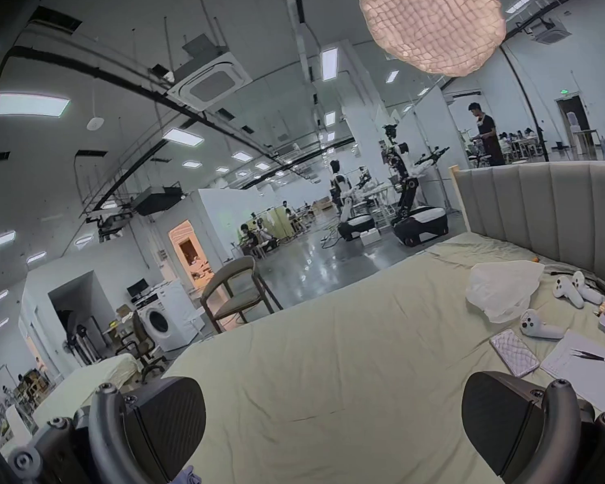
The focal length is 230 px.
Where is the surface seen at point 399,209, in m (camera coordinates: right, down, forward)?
(1.214, -0.426, 2.744)

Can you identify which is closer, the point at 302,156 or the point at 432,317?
the point at 432,317

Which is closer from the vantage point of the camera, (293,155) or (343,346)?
(343,346)

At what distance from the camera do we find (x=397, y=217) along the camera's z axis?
2783 mm

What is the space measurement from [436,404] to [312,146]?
8.616 metres

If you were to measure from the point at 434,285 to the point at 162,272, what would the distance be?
331.46 inches

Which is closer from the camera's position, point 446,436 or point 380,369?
point 446,436

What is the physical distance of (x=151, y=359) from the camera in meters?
2.449

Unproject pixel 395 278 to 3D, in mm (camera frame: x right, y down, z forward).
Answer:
(439, 172, 1018)

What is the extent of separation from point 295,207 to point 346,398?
7.710 metres

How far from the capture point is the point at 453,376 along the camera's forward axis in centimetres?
39.3

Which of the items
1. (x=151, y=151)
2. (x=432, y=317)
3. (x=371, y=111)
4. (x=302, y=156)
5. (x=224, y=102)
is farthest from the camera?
(x=302, y=156)

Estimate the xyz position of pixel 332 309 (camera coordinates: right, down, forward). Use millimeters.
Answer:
(138, 310, 1031)

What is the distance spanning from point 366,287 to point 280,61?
691.8 centimetres

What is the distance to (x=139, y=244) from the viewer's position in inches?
278.99

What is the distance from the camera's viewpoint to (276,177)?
8049 millimetres

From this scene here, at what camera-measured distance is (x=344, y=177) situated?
4217mm

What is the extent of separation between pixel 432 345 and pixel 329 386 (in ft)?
1.047

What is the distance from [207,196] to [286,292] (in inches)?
212.85

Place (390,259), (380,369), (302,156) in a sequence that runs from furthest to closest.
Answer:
1. (302,156)
2. (390,259)
3. (380,369)

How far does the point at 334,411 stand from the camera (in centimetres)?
47.3

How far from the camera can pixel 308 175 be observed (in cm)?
792.2

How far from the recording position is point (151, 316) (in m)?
2.786
